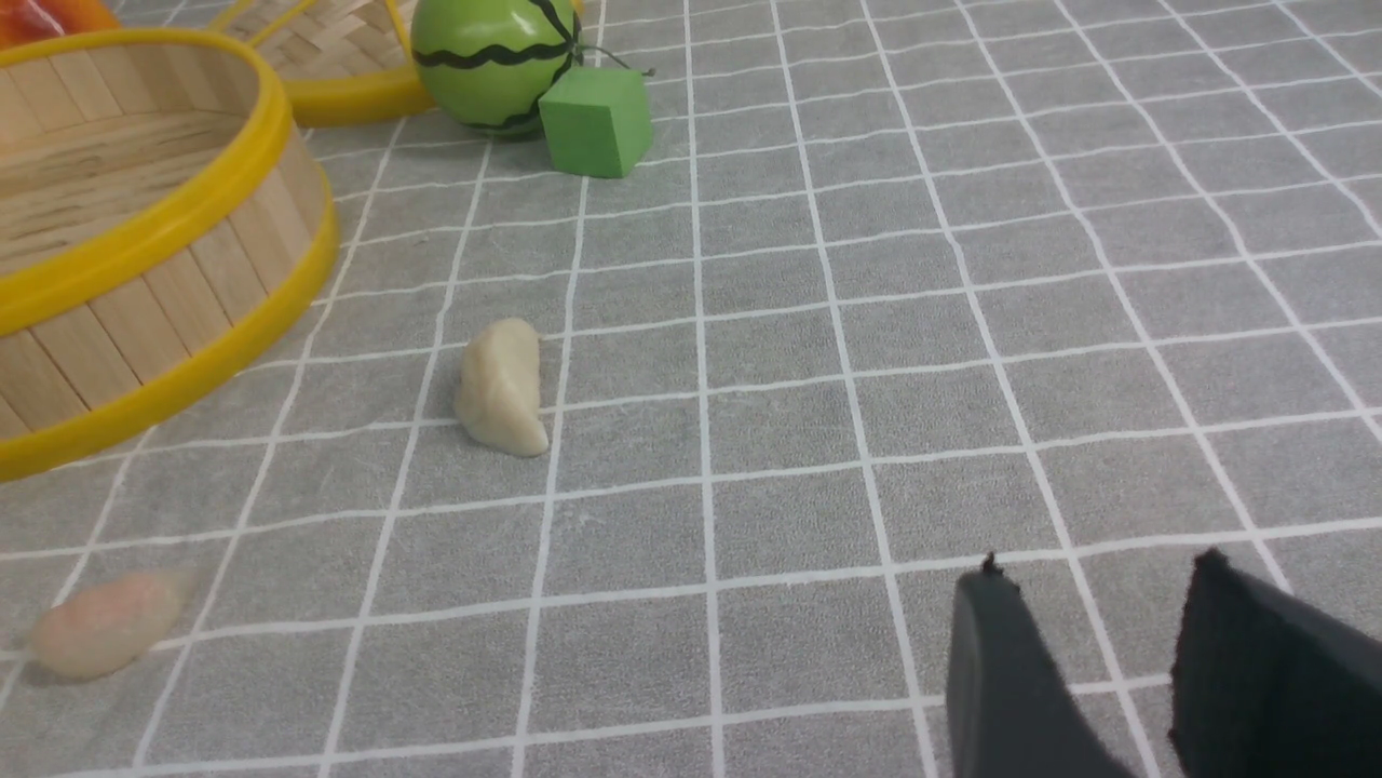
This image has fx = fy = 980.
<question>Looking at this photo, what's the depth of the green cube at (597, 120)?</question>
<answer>Looks like 41.1 cm.</answer>
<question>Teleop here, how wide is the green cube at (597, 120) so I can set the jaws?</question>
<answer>Maybe 4.8 cm.</answer>
